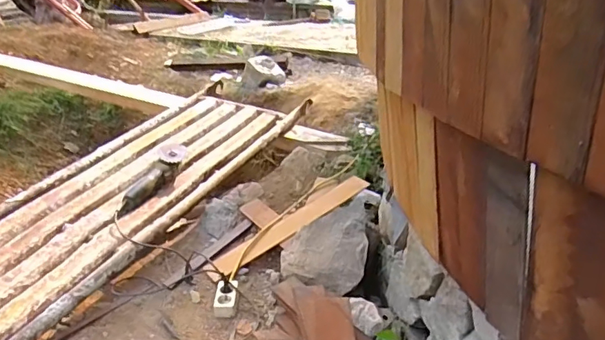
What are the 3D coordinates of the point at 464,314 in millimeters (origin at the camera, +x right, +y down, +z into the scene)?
(297, 268, 942)

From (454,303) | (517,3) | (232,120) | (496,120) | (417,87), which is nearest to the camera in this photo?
(517,3)

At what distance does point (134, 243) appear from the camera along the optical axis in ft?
4.587

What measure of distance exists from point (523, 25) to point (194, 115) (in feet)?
5.819

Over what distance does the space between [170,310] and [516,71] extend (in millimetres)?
1039

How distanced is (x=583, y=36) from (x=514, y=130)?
13.7cm

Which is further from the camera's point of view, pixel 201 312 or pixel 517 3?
pixel 201 312

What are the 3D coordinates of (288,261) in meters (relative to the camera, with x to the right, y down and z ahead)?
(-0.040, 0.252, 1.364)

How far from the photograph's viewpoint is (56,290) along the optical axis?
47.76 inches

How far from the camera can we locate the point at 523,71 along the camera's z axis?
58.4 cm

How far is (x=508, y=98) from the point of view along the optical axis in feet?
2.023

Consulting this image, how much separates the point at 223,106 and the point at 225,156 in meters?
0.488

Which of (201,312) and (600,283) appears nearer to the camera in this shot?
(600,283)

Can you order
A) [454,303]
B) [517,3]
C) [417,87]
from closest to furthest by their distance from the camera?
[517,3], [417,87], [454,303]

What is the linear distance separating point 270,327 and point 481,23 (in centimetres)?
87.3

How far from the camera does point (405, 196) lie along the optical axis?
1134 mm

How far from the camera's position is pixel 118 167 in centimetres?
172.7

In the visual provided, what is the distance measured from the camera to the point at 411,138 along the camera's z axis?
999 mm

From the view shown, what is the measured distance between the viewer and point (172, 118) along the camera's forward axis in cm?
213.4

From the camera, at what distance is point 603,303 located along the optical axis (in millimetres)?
608

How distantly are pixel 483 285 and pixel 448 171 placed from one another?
193mm

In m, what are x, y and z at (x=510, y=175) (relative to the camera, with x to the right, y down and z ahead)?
(0.273, 0.009, 0.695)

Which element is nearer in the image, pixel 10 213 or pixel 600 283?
pixel 600 283
